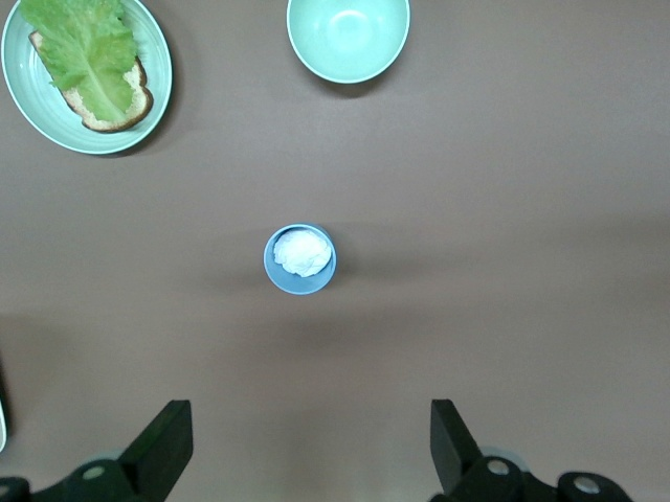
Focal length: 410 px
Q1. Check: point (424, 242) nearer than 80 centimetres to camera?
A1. yep

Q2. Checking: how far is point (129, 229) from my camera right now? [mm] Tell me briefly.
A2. The z-distance from the camera to point (129, 229) is 544 millimetres.

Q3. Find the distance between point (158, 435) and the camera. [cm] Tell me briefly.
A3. From the lens, point (158, 435) is about 12 centimetres away.

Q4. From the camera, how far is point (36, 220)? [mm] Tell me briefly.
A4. Seen from the camera, point (36, 220) lies at a depth of 542 millimetres.

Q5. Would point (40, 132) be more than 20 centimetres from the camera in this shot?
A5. yep

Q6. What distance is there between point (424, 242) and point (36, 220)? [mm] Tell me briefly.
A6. Point (424, 242) and point (36, 220) are 524 millimetres apart.

